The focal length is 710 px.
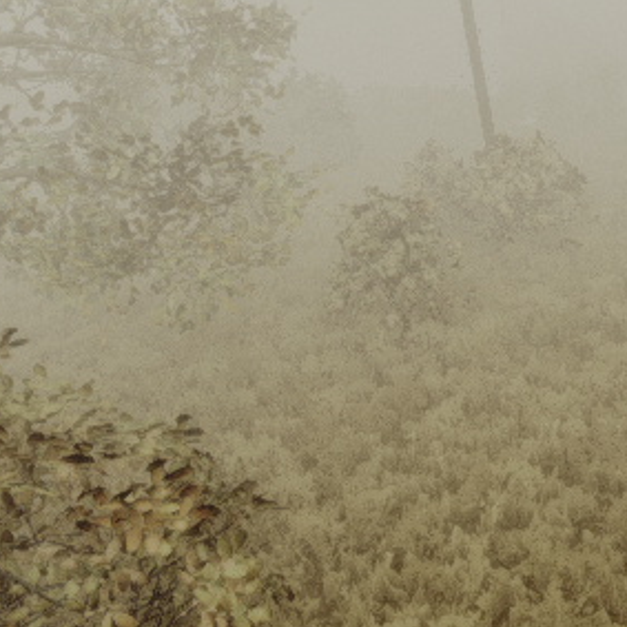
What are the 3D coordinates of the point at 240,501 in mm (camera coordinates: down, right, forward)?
(1640, -572, 6694)

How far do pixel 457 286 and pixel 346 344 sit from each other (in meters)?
2.33

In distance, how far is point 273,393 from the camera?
10743 millimetres

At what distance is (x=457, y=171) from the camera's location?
14.8m

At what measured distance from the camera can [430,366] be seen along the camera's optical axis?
10532 millimetres

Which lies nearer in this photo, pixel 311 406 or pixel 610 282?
pixel 311 406

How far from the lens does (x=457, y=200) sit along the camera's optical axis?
1466 cm

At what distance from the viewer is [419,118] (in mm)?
26326

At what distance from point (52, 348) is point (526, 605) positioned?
9.45 metres

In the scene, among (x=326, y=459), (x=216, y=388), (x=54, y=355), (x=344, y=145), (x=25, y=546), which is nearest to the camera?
(x=25, y=546)

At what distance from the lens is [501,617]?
6.64 metres

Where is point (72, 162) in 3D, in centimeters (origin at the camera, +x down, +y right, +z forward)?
(-269, -405, 1339)

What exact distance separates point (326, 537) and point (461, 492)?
1541 millimetres

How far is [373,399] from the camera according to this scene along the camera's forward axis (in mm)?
9768

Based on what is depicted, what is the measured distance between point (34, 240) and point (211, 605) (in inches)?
228

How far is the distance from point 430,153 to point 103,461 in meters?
11.8

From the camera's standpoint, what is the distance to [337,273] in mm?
12118

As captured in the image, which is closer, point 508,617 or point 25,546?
point 25,546

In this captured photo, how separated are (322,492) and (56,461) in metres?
4.24

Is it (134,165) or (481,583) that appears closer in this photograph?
(481,583)

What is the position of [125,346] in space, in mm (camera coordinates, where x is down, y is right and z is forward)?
(502, -3027, 13041)

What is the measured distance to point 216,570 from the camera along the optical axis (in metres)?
5.70

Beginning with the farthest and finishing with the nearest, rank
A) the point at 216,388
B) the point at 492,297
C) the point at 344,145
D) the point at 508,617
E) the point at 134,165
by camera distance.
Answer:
the point at 344,145
the point at 492,297
the point at 216,388
the point at 134,165
the point at 508,617
